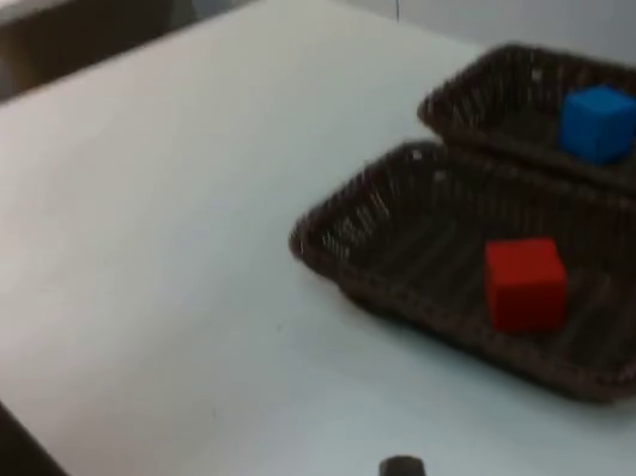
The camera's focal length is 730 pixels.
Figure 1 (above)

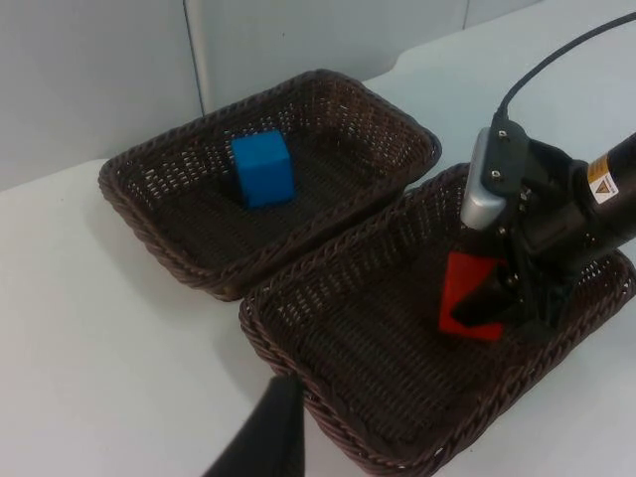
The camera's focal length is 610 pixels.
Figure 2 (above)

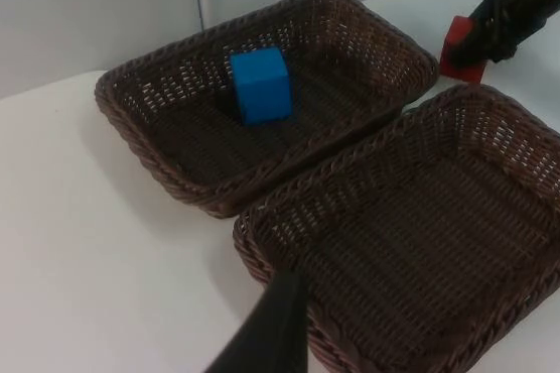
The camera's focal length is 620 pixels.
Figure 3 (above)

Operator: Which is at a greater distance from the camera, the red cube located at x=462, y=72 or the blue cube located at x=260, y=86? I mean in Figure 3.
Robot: the red cube
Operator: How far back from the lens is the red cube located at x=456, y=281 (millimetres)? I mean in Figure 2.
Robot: approximately 491 mm
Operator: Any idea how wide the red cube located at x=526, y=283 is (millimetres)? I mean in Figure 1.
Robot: approximately 58 mm
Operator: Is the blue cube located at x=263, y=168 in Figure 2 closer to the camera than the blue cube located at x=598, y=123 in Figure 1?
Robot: yep
